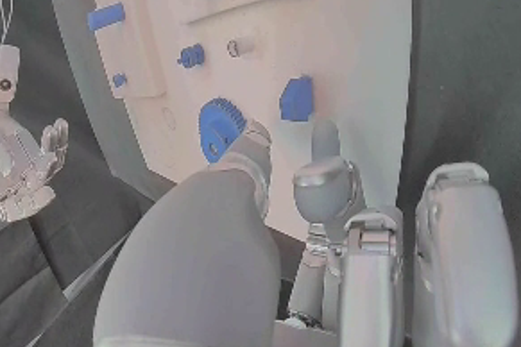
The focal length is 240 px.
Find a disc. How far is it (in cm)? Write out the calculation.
Location: (219, 129)
Edge pixels: (200, 146), (233, 105)
Size in pixels = √((233 − 200)² + (146 − 105)²) = 53 px
Actual size ≈ 4.4 cm
Distance = focal length × actual size ÷ size in pixels = 240 × 4.4 ÷ 53 = 19.9 cm
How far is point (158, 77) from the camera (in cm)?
22.7
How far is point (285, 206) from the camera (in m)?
0.214
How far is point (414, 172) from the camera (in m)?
0.132
